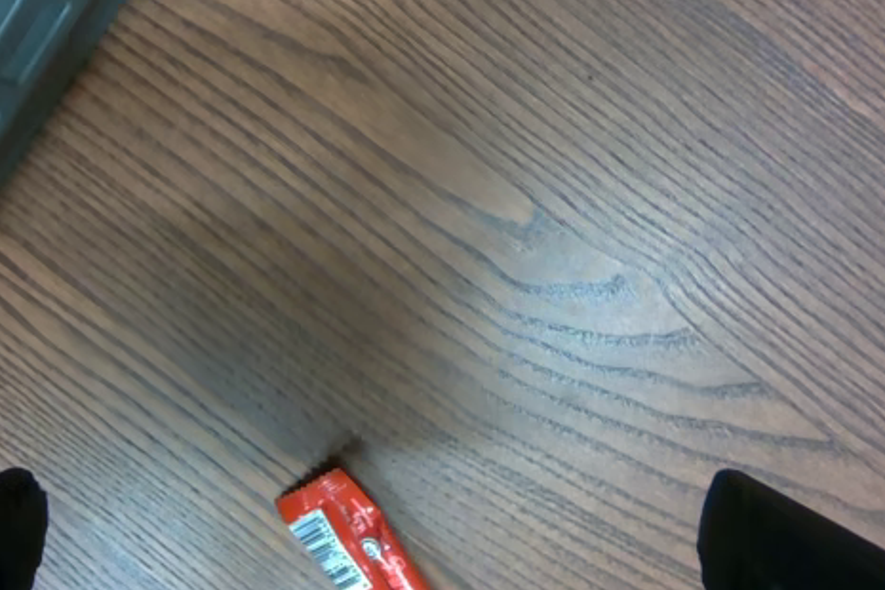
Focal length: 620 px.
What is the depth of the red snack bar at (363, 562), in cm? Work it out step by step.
True size ≈ 2.7 cm
Edges: (335, 586), (394, 538)
Size in the image = √((394 − 335)² + (586 − 538)²) = 76 px
Depth = focal length × true size ÷ size in the image = 620 × 2.7 ÷ 76 = 22.0 cm
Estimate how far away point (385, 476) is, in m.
0.223
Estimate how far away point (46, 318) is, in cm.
22.4
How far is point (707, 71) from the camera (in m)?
0.206
